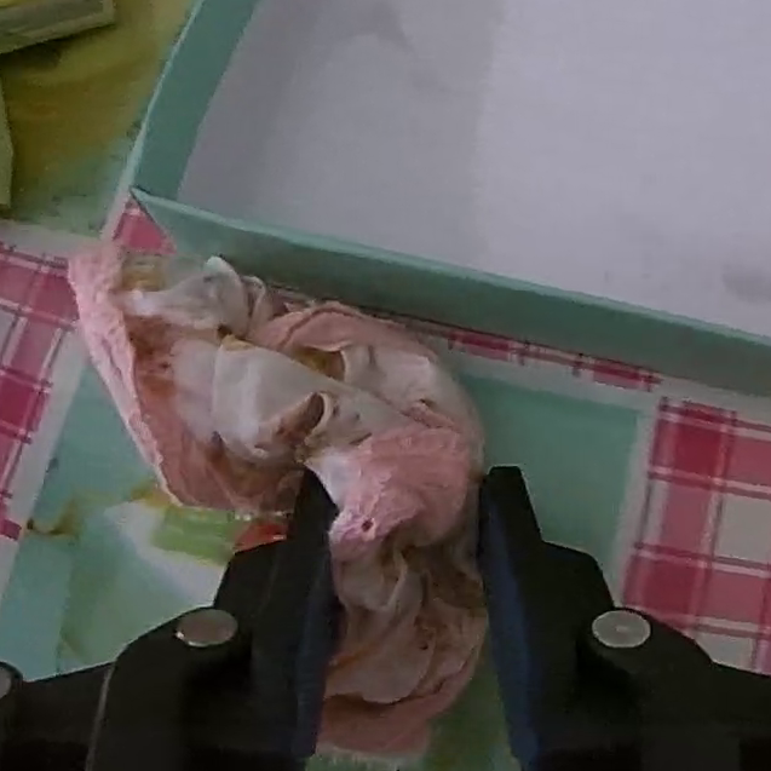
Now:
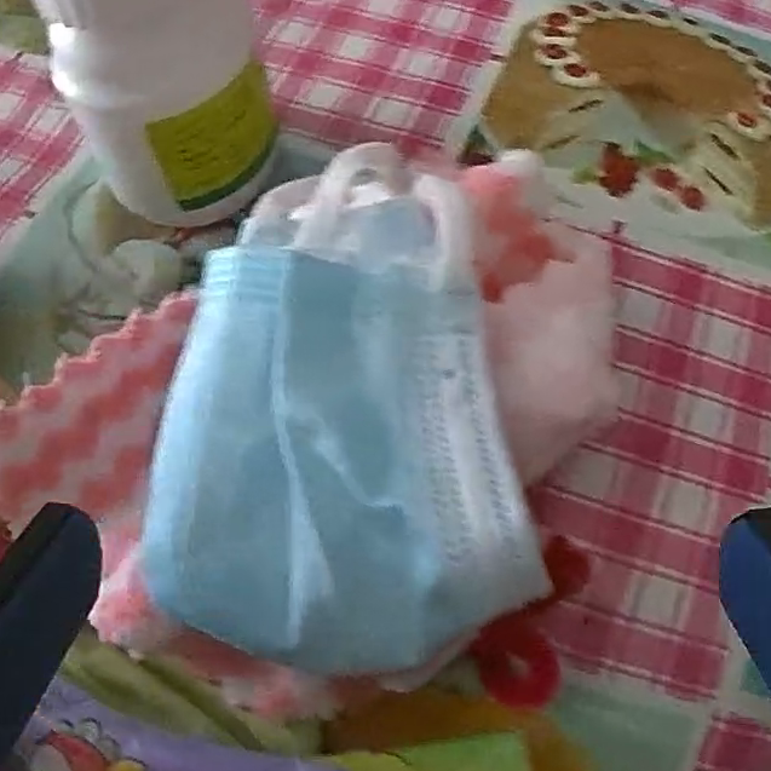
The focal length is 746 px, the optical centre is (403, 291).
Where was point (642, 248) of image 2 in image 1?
out of view
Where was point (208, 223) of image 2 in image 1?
out of view
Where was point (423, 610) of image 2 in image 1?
out of view
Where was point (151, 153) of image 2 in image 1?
out of view
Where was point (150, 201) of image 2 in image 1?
out of view
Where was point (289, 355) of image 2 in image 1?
out of view
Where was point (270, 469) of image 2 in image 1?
out of view
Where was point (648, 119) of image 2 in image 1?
out of view
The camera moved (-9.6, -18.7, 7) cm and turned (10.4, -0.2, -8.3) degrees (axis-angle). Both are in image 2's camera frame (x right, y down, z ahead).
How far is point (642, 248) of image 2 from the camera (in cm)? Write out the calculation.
In image 1: out of view, so can't triangulate
Estimated depth ≈ 21.9 cm
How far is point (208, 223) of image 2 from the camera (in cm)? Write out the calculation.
In image 1: out of view, so can't triangulate
Estimated depth ≈ 22.6 cm
